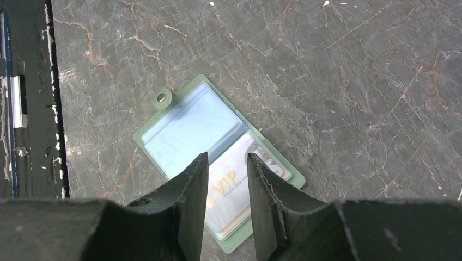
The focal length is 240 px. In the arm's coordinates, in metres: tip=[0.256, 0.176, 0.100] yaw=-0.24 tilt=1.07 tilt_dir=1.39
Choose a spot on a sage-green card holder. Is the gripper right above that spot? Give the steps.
Sage-green card holder: at (198, 125)
Going straight down, the gripper lands at: (238, 163)
Gap right in the picture ≈ -0.042 m
Gap up in the picture ≈ 0.039 m
Picture right, in the arm's axes = (cos(yaw), sin(yaw)) = (cos(-0.24), sin(-0.24)) = (0.971, -0.238)
Picture up, in the arm's axes = (-sin(yaw), cos(yaw)) = (0.238, 0.971)
Move = gap right × picture right + gap up × picture up = -0.042 × (0.971, -0.238) + 0.039 × (0.238, 0.971) = (-0.032, 0.048) m
Target = tip + move = (0.256, 0.176) + (-0.032, 0.048) = (0.224, 0.224) m
Length of the move = √((-0.032)² + 0.048²) = 0.058 m
Lined up (within 0.02 m)? 0.058 ≥ 0.02, so no
